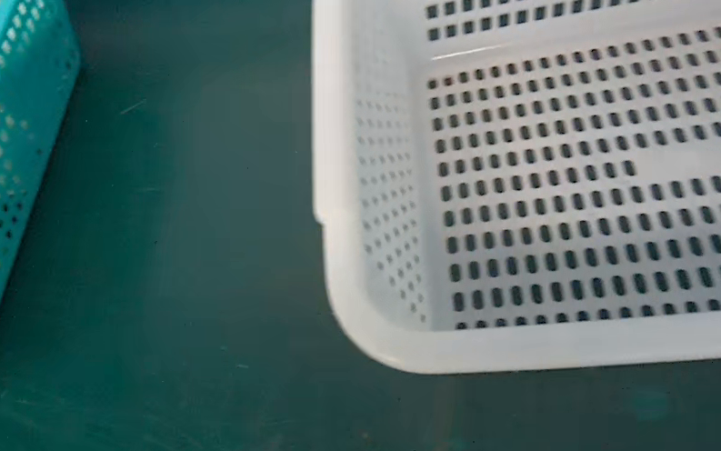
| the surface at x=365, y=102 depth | 29cm |
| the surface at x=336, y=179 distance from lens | 25cm |
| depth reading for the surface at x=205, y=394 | 32cm |
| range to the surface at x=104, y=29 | 49cm |
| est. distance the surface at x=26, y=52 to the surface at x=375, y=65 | 23cm |
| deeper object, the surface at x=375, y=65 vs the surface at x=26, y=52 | the surface at x=26, y=52 |
